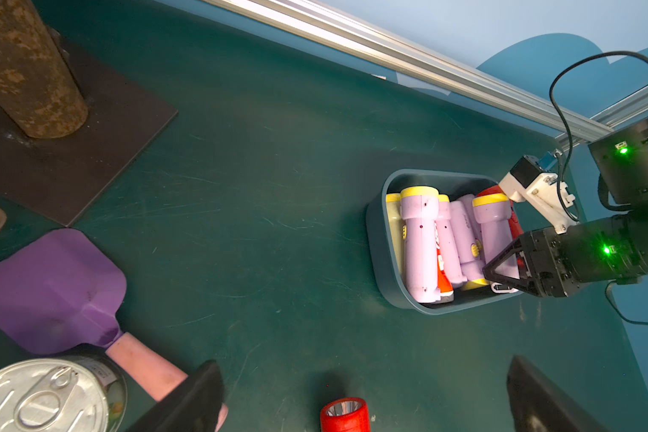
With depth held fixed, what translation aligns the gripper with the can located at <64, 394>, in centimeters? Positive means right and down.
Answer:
(-18.1, 8.9)
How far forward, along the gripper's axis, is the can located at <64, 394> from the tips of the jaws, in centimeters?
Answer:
3.9
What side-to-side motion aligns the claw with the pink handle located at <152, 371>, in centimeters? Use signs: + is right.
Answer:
-16.2
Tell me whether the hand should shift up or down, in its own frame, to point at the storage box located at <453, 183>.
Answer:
down
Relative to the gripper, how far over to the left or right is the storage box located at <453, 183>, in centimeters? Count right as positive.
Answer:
13.0
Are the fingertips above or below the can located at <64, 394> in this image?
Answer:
above
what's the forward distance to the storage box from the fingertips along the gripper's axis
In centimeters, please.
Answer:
31.8
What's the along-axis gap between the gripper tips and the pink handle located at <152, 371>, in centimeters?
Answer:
7.5
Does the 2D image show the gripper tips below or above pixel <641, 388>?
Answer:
above
